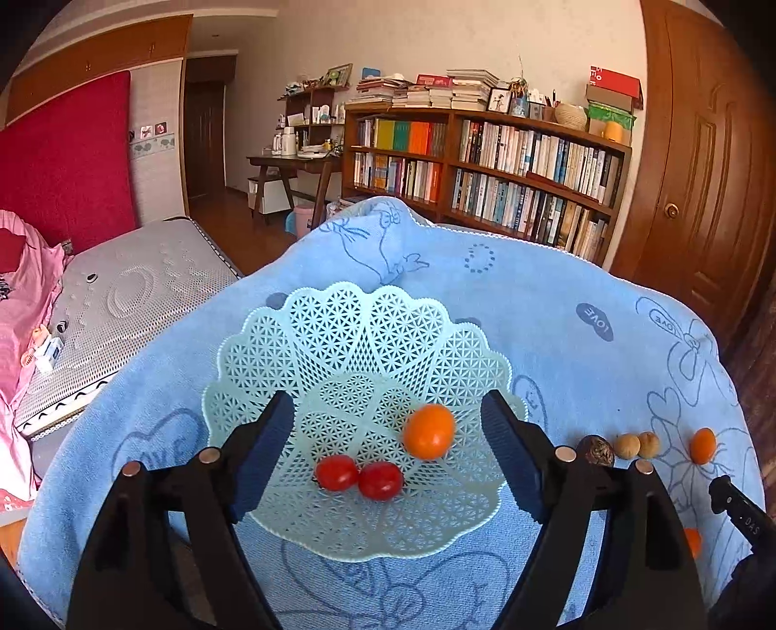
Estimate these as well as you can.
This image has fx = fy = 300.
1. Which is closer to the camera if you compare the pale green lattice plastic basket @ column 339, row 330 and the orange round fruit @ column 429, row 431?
That's the orange round fruit.
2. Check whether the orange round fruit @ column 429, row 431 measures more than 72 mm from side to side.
no
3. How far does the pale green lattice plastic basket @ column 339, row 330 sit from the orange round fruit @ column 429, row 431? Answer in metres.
roughly 0.118 m
